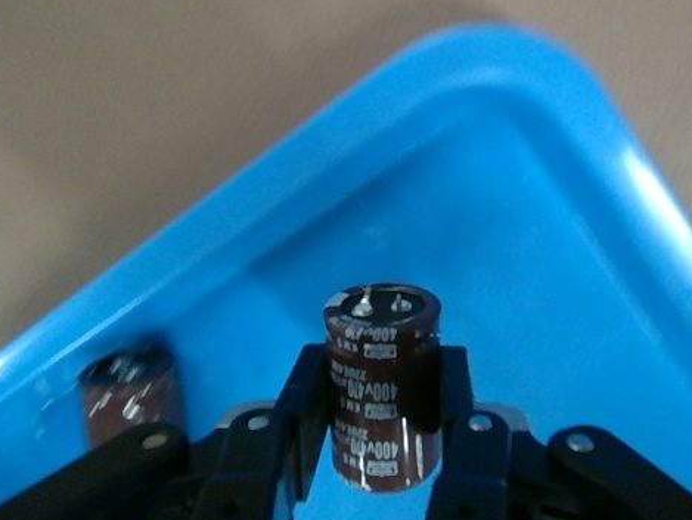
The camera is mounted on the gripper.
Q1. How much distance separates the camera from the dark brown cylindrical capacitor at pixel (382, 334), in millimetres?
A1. 129 mm

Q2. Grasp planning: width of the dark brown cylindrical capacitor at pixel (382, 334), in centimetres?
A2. 2.5 cm

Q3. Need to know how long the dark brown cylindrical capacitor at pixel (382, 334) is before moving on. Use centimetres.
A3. 4.9 cm

